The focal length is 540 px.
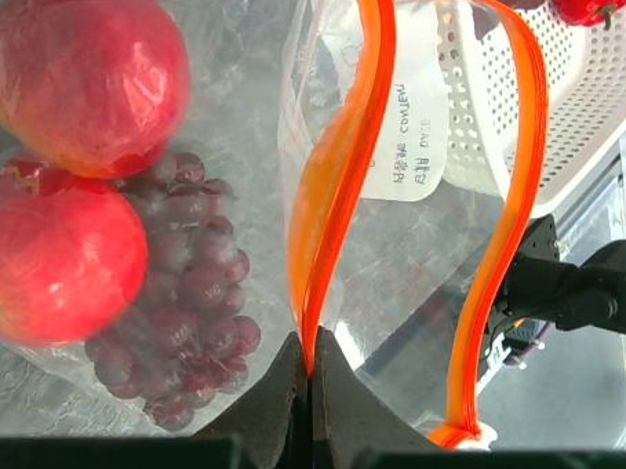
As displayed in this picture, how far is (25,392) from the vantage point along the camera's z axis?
27.9 cm

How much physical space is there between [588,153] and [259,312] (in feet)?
1.131

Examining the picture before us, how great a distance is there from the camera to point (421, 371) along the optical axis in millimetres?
499

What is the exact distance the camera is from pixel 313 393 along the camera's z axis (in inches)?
3.95

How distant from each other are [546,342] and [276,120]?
0.479 meters

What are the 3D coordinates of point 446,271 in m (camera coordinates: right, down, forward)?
(0.126, 0.035, 0.510)

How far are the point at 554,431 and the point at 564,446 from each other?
51 mm

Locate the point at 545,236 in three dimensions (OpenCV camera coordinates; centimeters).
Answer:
(26.1, 0.3, 60.6)

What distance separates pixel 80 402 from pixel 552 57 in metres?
0.558

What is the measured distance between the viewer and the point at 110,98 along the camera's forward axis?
207 millimetres

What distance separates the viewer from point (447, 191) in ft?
1.635

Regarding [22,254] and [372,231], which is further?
[372,231]

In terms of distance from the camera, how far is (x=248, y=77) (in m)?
0.352

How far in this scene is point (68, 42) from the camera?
0.674 feet

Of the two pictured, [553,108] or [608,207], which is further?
[608,207]

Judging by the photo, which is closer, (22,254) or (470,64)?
(22,254)

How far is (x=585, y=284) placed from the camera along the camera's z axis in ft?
1.582

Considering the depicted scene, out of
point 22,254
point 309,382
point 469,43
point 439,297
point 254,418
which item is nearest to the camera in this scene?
point 254,418

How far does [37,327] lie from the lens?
0.708 feet

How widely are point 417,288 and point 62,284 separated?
33.5cm

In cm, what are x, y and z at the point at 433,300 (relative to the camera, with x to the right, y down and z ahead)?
(11.3, 6.1, 50.2)

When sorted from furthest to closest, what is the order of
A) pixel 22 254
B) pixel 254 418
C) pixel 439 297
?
pixel 439 297 → pixel 22 254 → pixel 254 418

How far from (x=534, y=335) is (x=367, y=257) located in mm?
304
